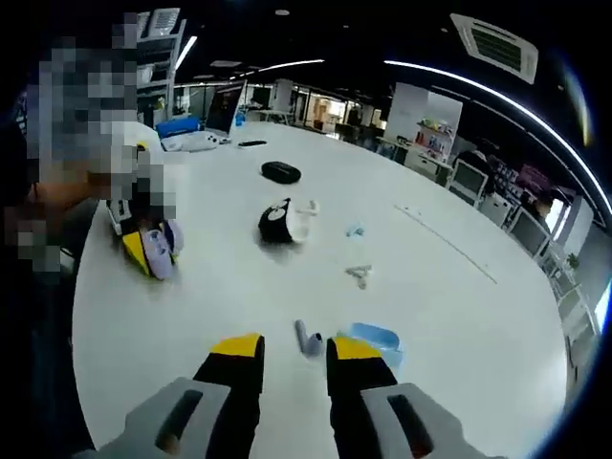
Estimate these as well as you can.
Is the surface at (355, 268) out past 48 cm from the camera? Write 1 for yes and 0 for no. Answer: 0
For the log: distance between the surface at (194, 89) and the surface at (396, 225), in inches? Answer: The distance of the surface at (194, 89) from the surface at (396, 225) is about 264 in.
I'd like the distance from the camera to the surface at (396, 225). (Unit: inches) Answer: The camera is separated from the surface at (396, 225) by 13 in.
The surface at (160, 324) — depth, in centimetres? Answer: Measured from the camera, the surface at (160, 324) is 13 cm away.
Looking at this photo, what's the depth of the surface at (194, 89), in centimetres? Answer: Looking through the camera, the surface at (194, 89) is about 408 cm away.
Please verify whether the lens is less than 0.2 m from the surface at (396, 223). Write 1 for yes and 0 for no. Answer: 0
